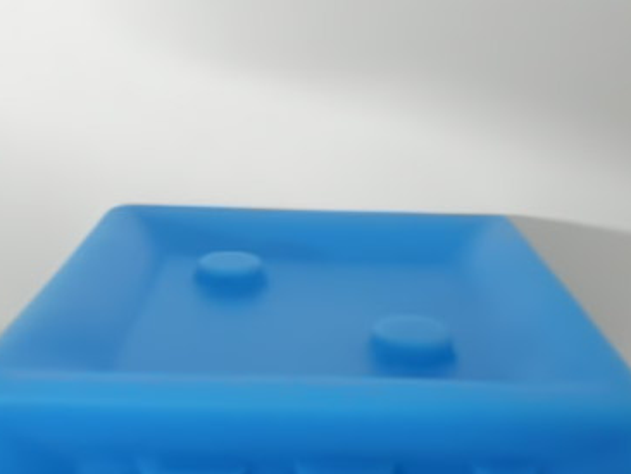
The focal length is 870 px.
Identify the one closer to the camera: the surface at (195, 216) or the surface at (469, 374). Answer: the surface at (469, 374)
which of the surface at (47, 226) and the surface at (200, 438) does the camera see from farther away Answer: the surface at (47, 226)
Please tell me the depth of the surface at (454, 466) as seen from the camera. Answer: 2.8 inches
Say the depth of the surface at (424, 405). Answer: 2.7 inches
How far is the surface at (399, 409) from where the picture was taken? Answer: 2.7 inches
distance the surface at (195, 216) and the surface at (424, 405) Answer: 2.1 inches
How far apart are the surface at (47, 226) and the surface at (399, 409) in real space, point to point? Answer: 2.6 inches
